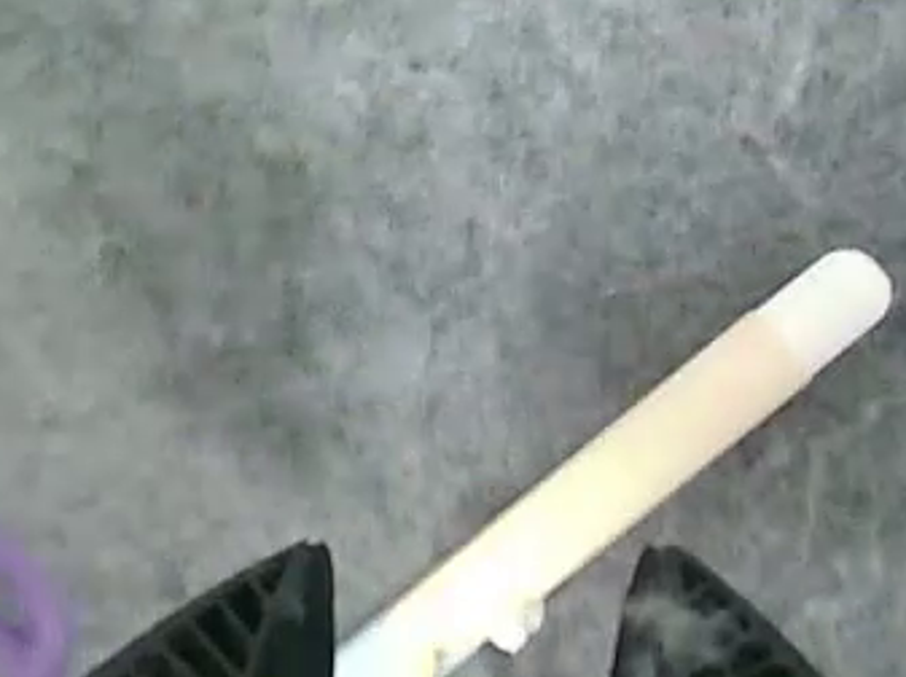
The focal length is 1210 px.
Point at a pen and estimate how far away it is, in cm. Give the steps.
Position in the image: (627, 468)
Endpoints: (528, 489), (588, 562)
Span in the image = √((588 − 528)² + (562 − 489)²) = 94 px
Actual span ≈ 1.3 cm
Depth = focal length × actual span / span in the image = 1210 × 1.3 / 94 = 16.7 cm
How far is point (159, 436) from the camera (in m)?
0.182
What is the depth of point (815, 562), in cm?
16.3
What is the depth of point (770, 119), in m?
0.167
